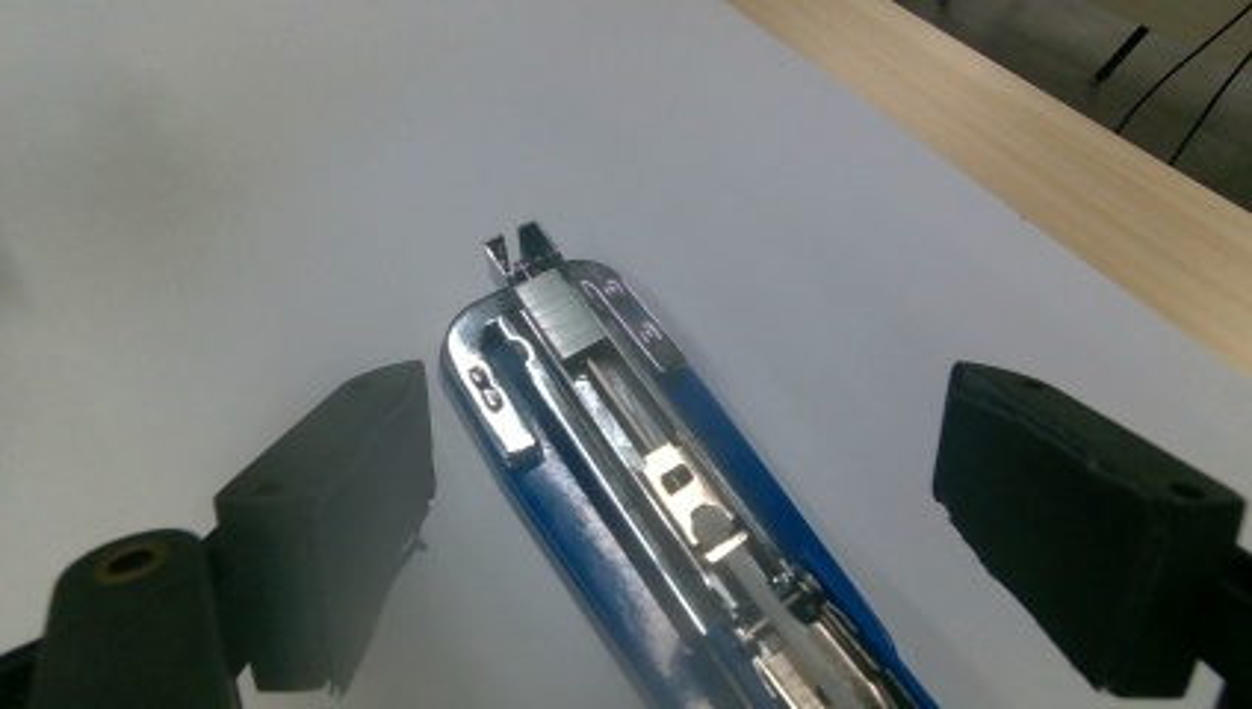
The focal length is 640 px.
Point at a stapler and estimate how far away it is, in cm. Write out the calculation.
Location: (592, 429)
Edge pixels: (564, 583), (749, 446)
Size in the image = √((749 − 564)² + (583 − 446)²) = 230 px
Actual size ≈ 5.5 cm
Depth = focal length × actual size ÷ size in the image = 640 × 5.5 ÷ 230 = 15.3 cm
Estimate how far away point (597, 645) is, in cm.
14.3
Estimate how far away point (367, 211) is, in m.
0.22
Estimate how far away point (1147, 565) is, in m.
0.06
